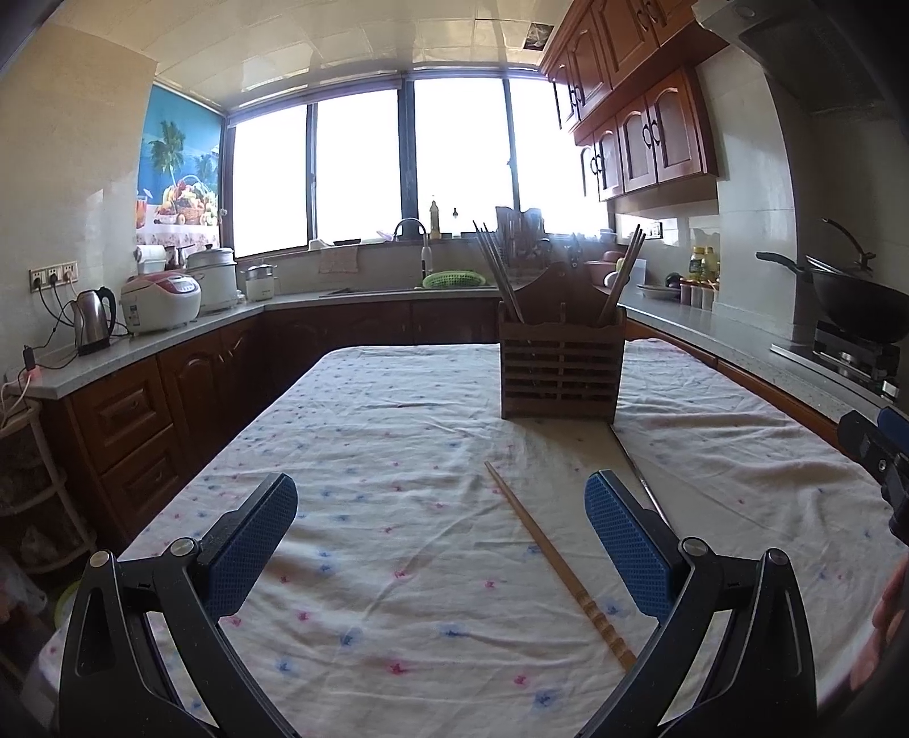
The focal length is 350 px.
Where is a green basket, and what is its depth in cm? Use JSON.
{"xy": [443, 280], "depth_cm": 154.1}
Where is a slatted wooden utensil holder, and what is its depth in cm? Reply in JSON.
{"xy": [560, 367], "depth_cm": 38.0}
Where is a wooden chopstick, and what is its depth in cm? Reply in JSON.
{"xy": [617, 644], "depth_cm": 12.8}
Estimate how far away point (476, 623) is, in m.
0.159
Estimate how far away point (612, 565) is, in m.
0.186
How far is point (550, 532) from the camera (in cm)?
22.6
